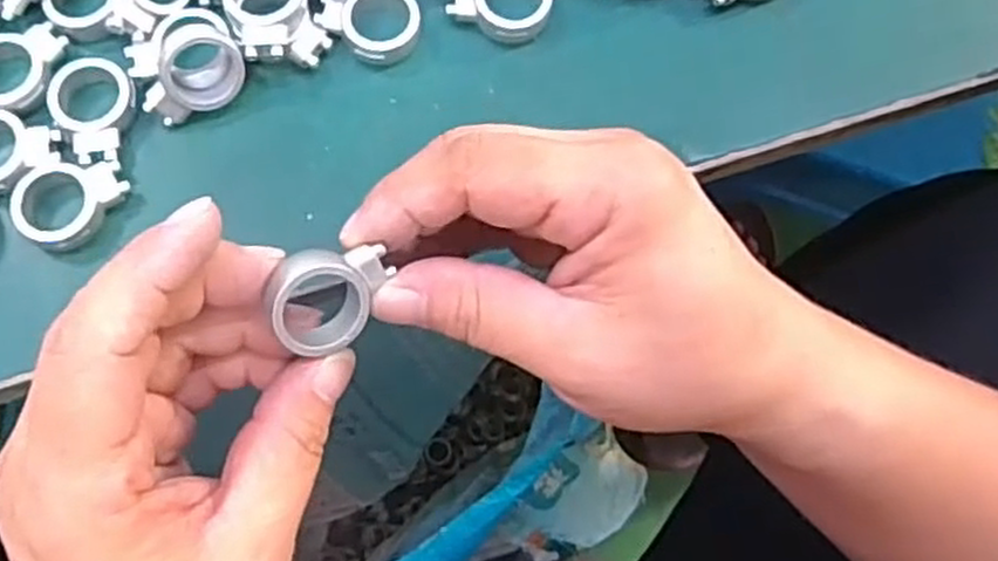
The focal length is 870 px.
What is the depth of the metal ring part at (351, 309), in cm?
21.8
